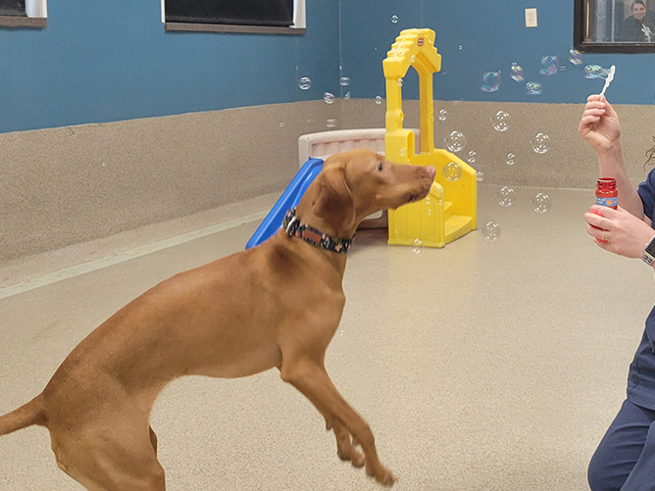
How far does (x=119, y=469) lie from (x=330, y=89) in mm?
6284

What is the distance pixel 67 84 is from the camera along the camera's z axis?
5.26 metres

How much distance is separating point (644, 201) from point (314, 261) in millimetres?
799

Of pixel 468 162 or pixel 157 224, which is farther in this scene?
pixel 468 162

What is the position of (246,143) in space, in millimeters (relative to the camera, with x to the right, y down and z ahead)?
(-518, -659, 6679)

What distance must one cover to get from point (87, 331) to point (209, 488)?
1.44 metres

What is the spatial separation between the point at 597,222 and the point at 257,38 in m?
5.28

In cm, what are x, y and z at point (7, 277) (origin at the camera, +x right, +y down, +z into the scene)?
(-143, 15, 471)

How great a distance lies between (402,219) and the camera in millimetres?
5205

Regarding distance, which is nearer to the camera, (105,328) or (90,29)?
(105,328)

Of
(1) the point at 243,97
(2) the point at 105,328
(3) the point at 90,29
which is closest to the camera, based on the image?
(2) the point at 105,328

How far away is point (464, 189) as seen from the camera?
5.64 m

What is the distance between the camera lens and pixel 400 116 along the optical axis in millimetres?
4937

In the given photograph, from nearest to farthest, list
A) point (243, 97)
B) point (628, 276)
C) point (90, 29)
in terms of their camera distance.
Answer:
point (628, 276) → point (90, 29) → point (243, 97)

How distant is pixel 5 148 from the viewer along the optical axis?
4903 millimetres

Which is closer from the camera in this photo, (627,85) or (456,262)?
(456,262)

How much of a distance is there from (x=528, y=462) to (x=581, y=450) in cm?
17

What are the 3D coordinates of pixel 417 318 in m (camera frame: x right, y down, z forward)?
(0.34, 0.27, 3.85)

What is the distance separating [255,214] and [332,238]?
4655 millimetres

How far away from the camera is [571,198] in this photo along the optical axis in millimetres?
6733

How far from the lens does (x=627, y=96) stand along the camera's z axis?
687 cm

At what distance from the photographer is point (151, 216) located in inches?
231

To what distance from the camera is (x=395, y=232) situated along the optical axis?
206 inches
